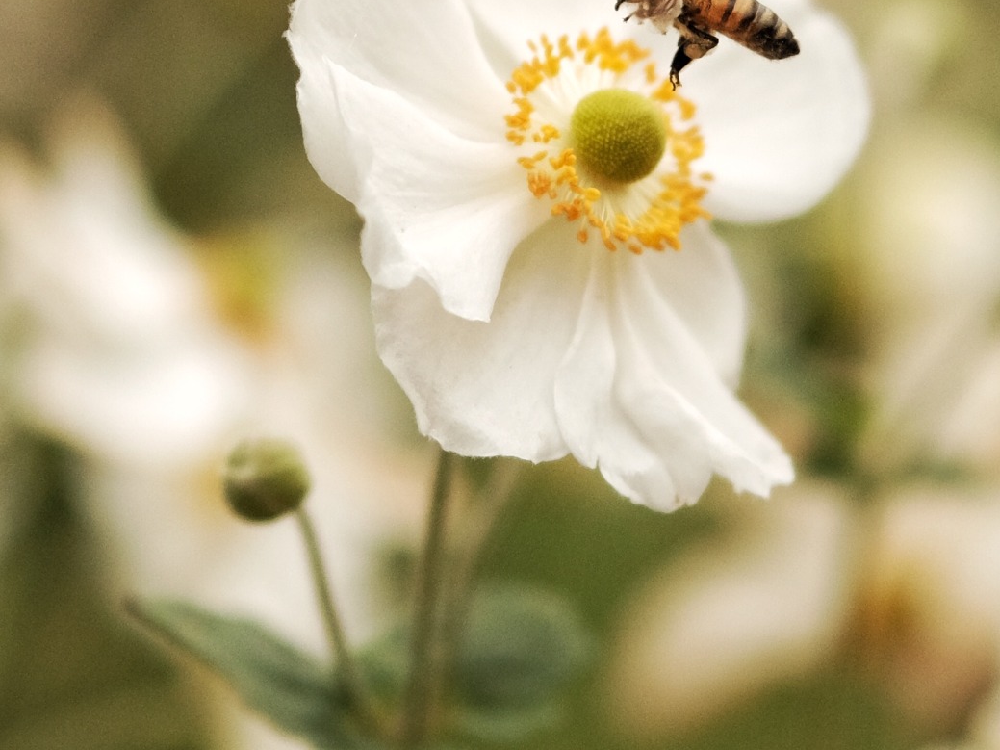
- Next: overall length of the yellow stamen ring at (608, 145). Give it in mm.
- Looks like 19 millimeters.
